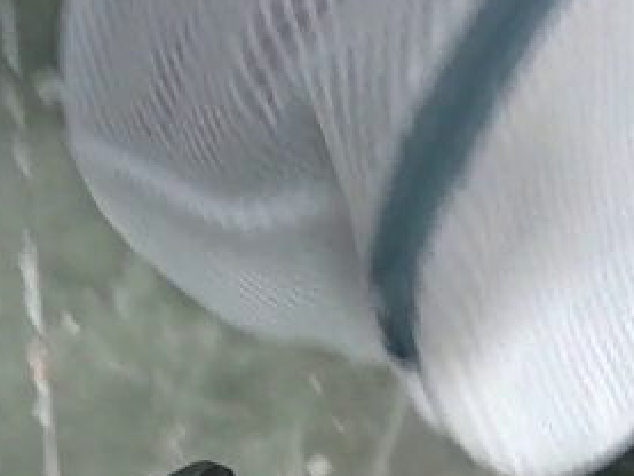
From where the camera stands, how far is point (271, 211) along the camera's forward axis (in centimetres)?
20.4

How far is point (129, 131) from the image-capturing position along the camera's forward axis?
8.98 inches

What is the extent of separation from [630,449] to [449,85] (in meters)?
0.153

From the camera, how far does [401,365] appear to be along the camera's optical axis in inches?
7.55

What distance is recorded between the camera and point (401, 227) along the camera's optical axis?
0.175 metres

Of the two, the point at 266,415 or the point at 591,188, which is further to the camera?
the point at 266,415

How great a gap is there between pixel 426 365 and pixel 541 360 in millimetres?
35

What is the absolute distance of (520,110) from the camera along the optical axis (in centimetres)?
17.3

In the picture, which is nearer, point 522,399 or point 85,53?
point 522,399

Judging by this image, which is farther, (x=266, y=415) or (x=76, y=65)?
(x=266, y=415)

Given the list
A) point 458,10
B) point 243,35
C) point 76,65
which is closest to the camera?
point 458,10

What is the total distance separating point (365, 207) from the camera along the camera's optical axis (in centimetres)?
17.9

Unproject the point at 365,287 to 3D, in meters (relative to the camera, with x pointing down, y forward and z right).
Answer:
(0.010, 0.194, 0.010)

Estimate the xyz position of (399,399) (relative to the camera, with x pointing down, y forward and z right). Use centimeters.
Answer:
(5.7, 34.8, 2.9)

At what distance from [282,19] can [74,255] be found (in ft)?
0.389

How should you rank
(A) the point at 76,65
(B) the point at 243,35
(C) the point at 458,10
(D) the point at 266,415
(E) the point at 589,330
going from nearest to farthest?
(C) the point at 458,10 → (B) the point at 243,35 → (E) the point at 589,330 → (A) the point at 76,65 → (D) the point at 266,415

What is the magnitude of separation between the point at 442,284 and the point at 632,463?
12.5 centimetres

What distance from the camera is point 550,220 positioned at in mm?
194

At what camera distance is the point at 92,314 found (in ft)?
0.937

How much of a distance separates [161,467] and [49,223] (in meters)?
0.078

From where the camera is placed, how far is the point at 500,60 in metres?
0.167

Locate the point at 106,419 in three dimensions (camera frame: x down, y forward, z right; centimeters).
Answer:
(5.1, 29.1, -5.7)

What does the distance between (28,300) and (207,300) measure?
0.048 metres
